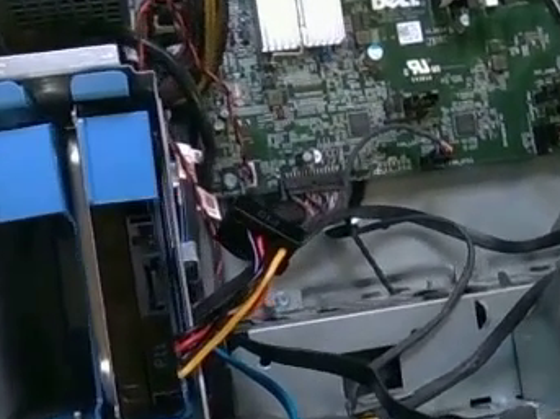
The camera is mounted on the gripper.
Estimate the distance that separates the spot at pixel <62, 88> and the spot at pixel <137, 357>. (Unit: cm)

That's roughly 8.5 centimetres.

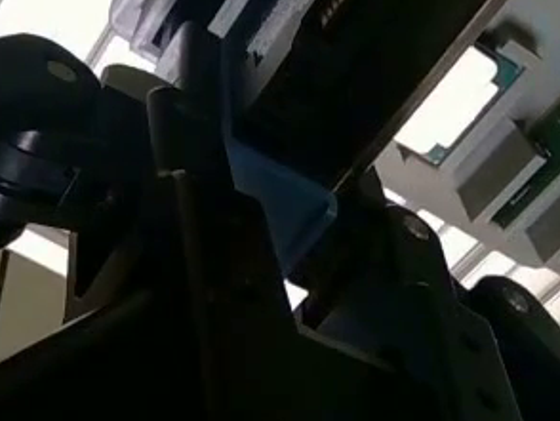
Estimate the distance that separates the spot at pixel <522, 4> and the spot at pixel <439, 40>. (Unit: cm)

That's roughly 16.7 centimetres.

